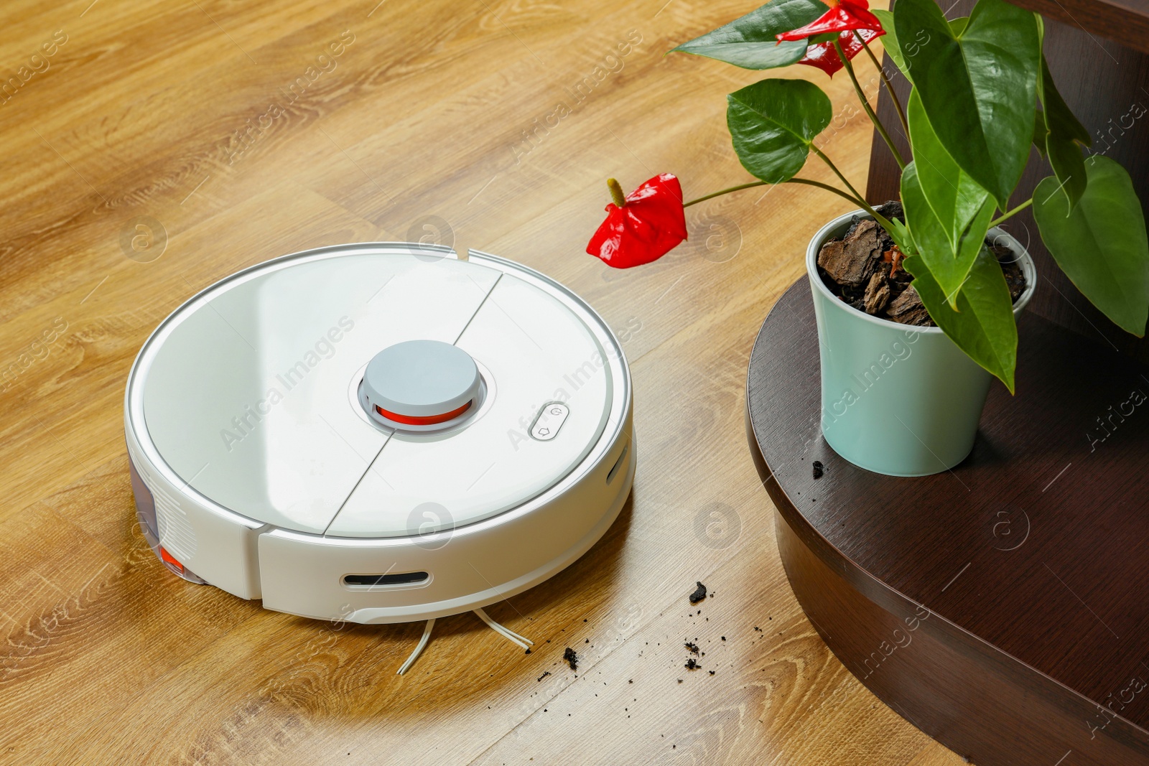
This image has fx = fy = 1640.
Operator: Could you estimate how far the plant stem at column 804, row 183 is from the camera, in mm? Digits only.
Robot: 1026
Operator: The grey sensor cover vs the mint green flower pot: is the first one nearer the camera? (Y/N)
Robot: N
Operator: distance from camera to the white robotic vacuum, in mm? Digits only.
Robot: 1185
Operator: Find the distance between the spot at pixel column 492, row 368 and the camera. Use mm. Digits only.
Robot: 1243
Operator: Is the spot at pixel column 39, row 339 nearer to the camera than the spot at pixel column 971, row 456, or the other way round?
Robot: spot at pixel column 971, row 456
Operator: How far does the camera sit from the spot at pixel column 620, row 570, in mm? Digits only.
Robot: 1226
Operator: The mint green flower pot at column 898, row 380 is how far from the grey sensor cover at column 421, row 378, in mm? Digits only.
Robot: 359
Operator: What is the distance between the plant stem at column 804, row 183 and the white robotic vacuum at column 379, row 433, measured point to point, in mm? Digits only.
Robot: 364
